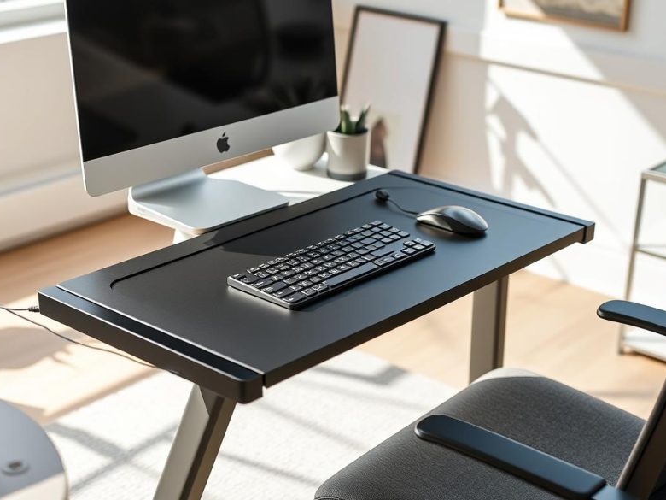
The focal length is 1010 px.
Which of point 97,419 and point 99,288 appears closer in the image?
point 99,288

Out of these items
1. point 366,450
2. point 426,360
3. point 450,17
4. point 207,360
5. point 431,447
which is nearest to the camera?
point 207,360

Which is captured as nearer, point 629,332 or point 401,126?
point 629,332

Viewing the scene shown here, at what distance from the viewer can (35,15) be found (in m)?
3.74

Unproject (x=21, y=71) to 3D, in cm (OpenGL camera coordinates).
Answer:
(-109, 63, -355)

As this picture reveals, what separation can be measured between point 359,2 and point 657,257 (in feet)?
5.34

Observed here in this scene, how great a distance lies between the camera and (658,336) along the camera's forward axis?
9.92 feet

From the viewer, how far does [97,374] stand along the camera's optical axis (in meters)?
2.89

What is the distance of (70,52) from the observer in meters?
1.65

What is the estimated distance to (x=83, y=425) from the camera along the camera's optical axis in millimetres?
2631

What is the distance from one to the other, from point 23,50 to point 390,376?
5.77 ft

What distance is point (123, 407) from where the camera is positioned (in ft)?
8.90

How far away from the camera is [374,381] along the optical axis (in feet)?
9.38

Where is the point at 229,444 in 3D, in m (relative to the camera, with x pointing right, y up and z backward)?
(-0.26, -0.49, -2.55)

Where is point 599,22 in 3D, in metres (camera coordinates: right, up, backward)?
(0.84, 0.72, -3.21)

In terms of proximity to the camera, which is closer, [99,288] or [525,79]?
[99,288]

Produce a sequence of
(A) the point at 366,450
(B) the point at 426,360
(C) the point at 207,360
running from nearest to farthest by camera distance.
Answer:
(C) the point at 207,360
(A) the point at 366,450
(B) the point at 426,360

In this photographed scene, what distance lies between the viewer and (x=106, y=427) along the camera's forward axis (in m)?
2.62

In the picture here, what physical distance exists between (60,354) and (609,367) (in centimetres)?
161

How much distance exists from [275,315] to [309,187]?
0.64 m

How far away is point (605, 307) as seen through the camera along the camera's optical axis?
169 centimetres

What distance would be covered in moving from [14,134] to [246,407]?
150 cm

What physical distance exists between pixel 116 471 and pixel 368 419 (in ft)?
2.19
